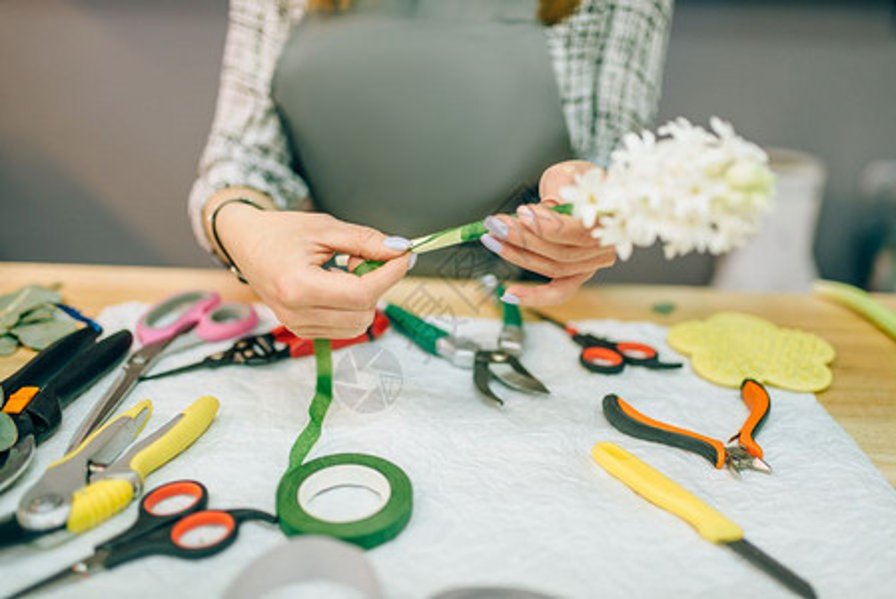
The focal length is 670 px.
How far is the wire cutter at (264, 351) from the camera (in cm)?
60.5
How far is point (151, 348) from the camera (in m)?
0.643
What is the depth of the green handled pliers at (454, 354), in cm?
60.6
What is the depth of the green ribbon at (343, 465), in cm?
42.0
